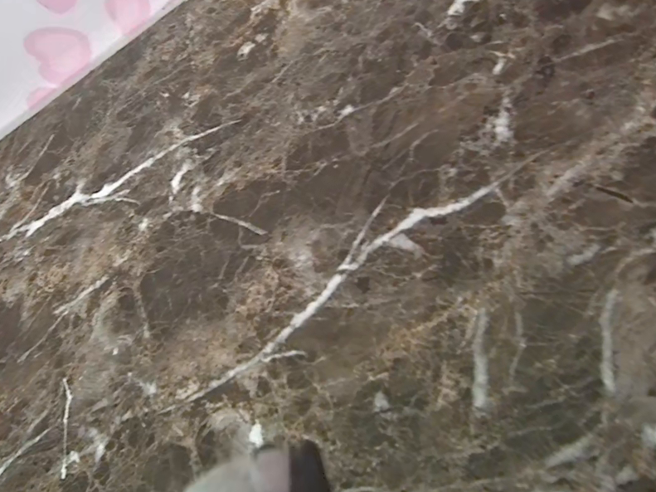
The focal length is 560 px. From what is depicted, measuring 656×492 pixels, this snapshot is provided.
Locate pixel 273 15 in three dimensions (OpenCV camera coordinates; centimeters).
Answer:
(-4.3, -16.7, 41.1)

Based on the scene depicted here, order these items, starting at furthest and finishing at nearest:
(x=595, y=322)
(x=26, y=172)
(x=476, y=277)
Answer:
1. (x=26, y=172)
2. (x=476, y=277)
3. (x=595, y=322)

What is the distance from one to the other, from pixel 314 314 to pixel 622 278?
5.86 inches

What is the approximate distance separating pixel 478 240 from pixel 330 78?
0.146 metres

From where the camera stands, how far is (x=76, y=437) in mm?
346

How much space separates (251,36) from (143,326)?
21.4 cm

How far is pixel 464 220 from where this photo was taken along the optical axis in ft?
0.985

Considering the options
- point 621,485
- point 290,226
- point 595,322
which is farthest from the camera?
point 290,226

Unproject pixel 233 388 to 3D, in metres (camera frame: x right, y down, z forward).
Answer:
(-0.053, 0.071, 0.317)

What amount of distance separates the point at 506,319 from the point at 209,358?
16.3 centimetres

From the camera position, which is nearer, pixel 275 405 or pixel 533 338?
pixel 533 338

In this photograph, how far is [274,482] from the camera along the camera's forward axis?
87mm

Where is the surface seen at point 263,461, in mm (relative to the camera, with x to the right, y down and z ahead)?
(-10, 31, 92)

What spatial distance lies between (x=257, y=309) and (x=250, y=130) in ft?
0.391

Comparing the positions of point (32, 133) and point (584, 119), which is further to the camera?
point (32, 133)

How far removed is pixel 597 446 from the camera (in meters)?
0.248

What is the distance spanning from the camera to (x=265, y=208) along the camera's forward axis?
0.350 meters

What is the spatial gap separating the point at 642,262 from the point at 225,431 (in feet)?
0.713

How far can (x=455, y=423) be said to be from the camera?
0.271 m

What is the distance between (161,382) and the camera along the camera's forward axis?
13.24 inches

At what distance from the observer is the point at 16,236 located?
0.434m

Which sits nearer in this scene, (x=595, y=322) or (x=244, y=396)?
(x=595, y=322)

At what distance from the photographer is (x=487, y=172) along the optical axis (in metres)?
0.304
